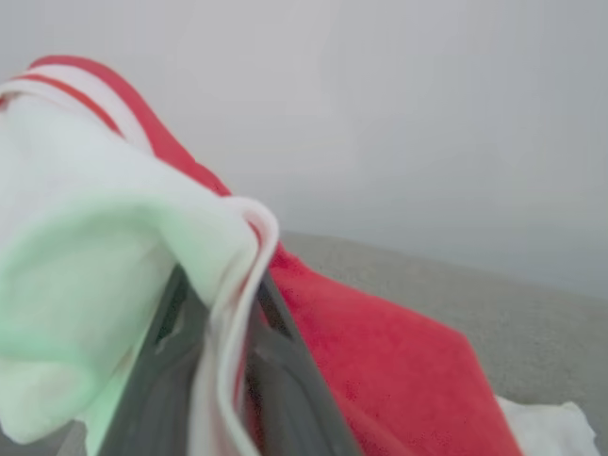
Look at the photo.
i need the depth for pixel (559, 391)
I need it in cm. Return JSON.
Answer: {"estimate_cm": 30.8}
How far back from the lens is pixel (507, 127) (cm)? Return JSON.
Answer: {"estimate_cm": 38.1}
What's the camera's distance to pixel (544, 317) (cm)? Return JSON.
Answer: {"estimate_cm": 34.8}
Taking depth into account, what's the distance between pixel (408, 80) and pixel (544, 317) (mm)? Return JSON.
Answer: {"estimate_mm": 195}
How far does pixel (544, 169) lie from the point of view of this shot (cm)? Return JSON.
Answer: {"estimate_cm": 39.9}
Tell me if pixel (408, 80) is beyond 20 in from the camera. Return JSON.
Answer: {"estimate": false}
